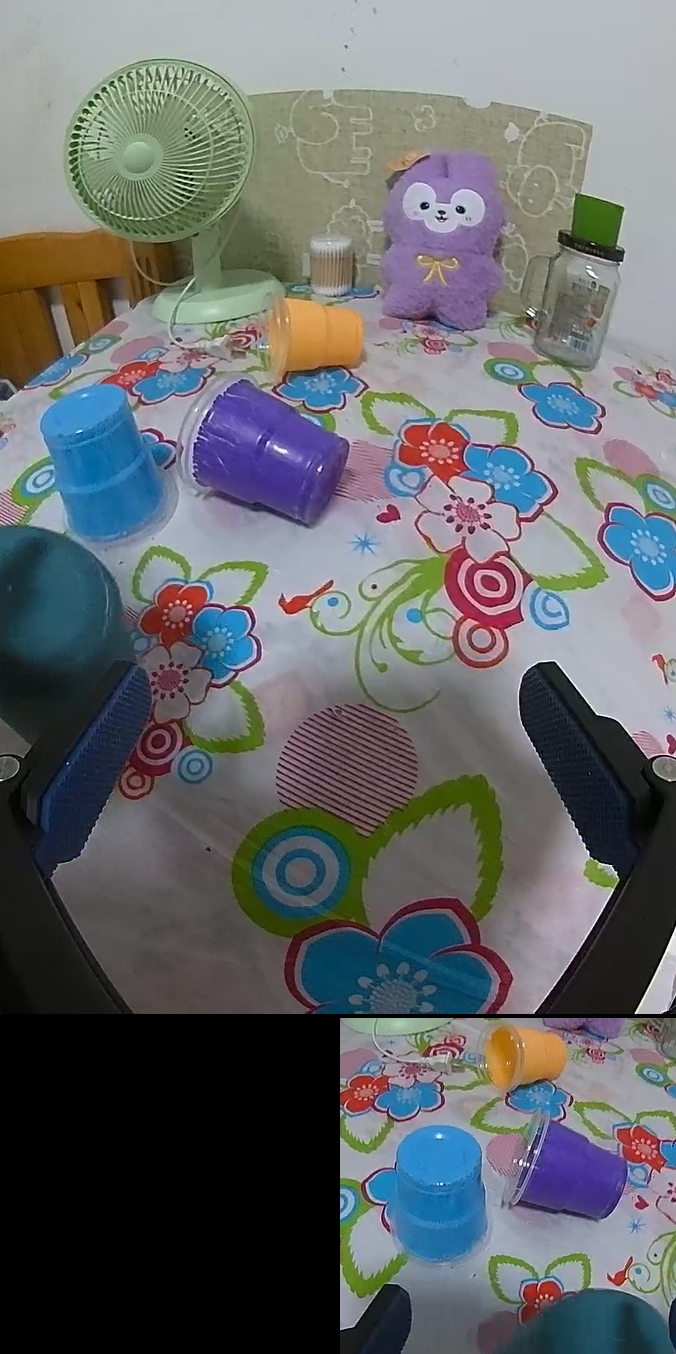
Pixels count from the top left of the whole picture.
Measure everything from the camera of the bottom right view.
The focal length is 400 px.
- So is the surface at (527, 1077) further from the camera than 660 millimetres, would you say?
= nope
- Distance from the purple cup at (569, 1173) to the blue cup at (440, 1196) in millimetres?
= 98
- what depth is the blue cup at (440, 1196) at
[millimetres]
= 234
- When you look at this picture and think about how far things are from the camera, which would you say is nearer, the surface at (543, 1302) or the orange cup at (527, 1055)?
= surface at (543, 1302)
- Camera distance of the surface at (468, 1282) in millimetres?
= 274
- Say which is more distant from the camera: the purple cup at (569, 1173) or the surface at (567, 1337).
= purple cup at (569, 1173)
- Relative to the surface at (637, 1326), how far back does the surface at (472, 1040) sit in millimetres?
= 362
- Is the surface at (611, 1045) at less than 1000 millimetres from the camera?
= yep
